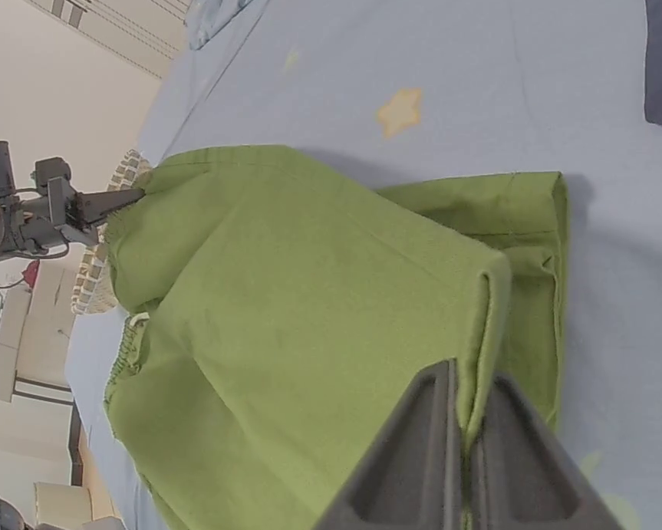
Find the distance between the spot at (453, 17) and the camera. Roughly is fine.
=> roughly 23 centimetres
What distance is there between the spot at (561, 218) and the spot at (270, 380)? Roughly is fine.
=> roughly 17 centimetres
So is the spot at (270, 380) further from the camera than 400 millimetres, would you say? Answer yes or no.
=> no
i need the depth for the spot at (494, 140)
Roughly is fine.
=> roughly 18 centimetres
